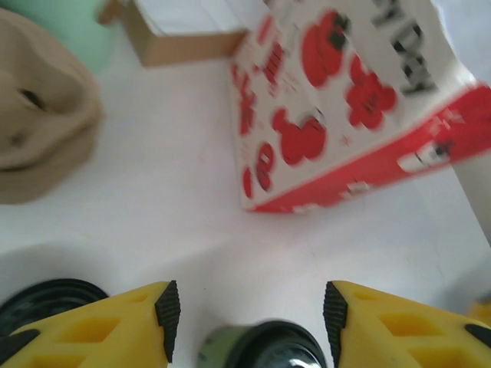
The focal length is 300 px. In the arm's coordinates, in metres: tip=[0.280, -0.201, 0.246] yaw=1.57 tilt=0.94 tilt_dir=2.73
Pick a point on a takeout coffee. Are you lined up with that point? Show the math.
Takeout coffee: pixel (265, 349)
Where the gripper would land if lowered vertically: (135, 302)
Gap right in the picture ≈ 0.071 m
Gap up in the picture ≈ -0.031 m
Picture right, in the arm's axes = (cos(yaw), sin(yaw)) = (cos(1.57), sin(1.57)) = (0.001, 1.000)
Picture up, in the arm's axes = (-sin(yaw), cos(yaw)) = (-1.000, 0.001)
Move = gap right × picture right + gap up × picture up = 0.071 × (0.001, 1.000) + (-0.031) × (-1.000, 0.001) = (0.031, 0.071) m
New position = tip + move = (0.280, -0.201) + (0.031, 0.071) = (0.311, -0.130) m
Distance to move = √(0.031² + 0.071²) = 0.077 m
Lined up (within 0.02 m)? 0.077 ≥ 0.02, so no
